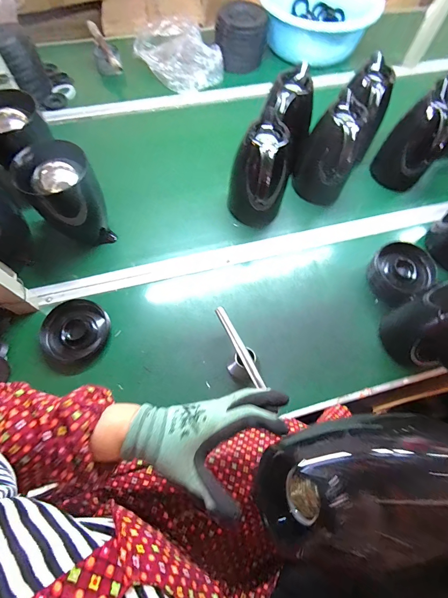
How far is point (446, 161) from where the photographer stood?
2.727 ft

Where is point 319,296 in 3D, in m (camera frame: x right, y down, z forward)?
(0.207, -0.006, 0.652)

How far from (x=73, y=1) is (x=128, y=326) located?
1523 mm

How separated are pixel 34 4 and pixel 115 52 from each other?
73.1 cm

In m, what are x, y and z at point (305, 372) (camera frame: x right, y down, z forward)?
(0.158, 0.142, 0.582)

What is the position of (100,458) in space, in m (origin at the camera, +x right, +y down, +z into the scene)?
(-0.126, 0.163, 0.307)

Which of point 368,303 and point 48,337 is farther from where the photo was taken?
point 368,303

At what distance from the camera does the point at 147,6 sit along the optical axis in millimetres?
1327

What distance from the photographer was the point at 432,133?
0.654 metres

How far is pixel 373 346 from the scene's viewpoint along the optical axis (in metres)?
0.609

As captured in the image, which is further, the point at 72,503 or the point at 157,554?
the point at 72,503

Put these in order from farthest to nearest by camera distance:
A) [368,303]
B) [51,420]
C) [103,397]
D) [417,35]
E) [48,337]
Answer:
[417,35], [368,303], [48,337], [103,397], [51,420]

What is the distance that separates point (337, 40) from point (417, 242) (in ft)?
2.314

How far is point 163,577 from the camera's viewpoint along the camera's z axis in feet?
0.781

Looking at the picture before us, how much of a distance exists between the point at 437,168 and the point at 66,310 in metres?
1.004

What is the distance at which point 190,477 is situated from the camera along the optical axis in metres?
0.293

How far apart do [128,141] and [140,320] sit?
0.531m

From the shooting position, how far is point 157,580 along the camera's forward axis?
0.763 feet

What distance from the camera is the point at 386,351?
0.600 m

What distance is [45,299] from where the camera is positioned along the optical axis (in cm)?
61.4

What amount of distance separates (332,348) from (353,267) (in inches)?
7.65

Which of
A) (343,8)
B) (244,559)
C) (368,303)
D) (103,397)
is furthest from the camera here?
(343,8)

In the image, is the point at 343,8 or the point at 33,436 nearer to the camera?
the point at 33,436
